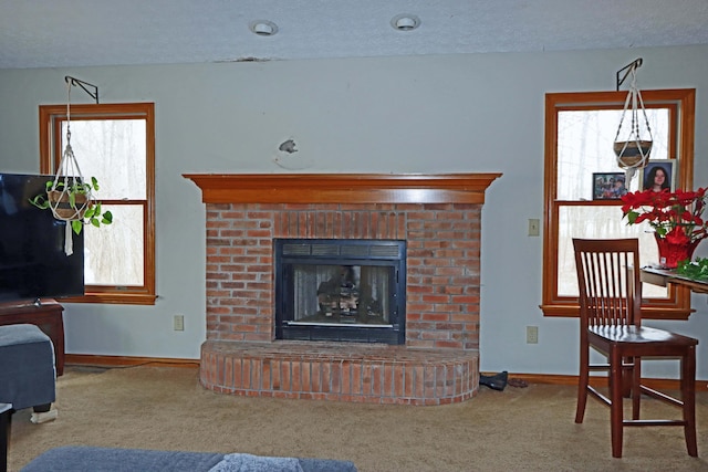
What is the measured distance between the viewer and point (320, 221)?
141 inches

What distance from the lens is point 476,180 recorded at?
335 centimetres

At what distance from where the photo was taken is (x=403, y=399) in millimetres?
3156

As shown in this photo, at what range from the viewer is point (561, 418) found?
2939 mm

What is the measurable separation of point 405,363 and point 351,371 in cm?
32

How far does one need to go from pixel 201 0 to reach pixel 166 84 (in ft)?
3.92

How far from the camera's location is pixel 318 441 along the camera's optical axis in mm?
2637

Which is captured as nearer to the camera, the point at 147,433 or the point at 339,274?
the point at 147,433

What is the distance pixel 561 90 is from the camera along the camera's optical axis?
352cm

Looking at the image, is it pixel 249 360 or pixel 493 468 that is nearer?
pixel 493 468

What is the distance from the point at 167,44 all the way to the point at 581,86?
2.67 m

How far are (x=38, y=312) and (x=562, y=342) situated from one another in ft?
11.3

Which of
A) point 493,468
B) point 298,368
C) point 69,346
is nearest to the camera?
point 493,468

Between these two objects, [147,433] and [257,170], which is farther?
[257,170]

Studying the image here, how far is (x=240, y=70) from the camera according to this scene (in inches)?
149

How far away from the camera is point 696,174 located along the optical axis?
3.42 m

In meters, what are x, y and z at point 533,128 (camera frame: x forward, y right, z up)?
(3.55, 1.18, 0.70)

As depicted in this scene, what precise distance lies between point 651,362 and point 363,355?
1.89 metres

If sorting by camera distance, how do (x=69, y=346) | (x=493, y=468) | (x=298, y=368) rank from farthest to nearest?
(x=69, y=346) > (x=298, y=368) > (x=493, y=468)

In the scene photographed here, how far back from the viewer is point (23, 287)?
11.2 ft

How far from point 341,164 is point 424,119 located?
63 cm

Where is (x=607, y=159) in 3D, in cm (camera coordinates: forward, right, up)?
(355, 166, 50)

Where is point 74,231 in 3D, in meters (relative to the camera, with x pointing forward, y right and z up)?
(3.55, -1.83, 0.03)
